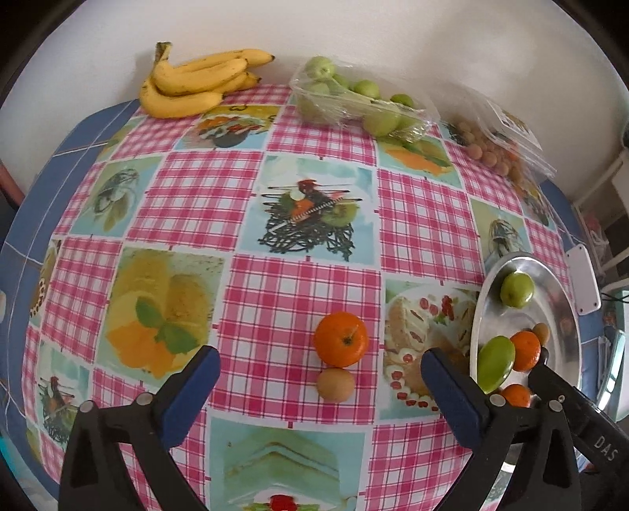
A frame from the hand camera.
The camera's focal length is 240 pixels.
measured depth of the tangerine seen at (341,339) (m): 0.149
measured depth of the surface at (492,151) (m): 0.288
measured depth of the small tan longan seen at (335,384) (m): 0.145
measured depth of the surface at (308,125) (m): 0.265
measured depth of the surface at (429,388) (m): 0.096
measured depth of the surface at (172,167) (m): 0.220
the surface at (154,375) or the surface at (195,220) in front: surface at (154,375)
